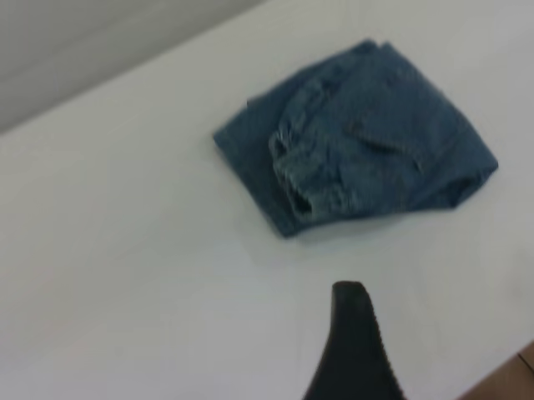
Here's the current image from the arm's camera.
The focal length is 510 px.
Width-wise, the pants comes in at 0.26 meters.
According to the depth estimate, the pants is 0.59 meters from the camera.
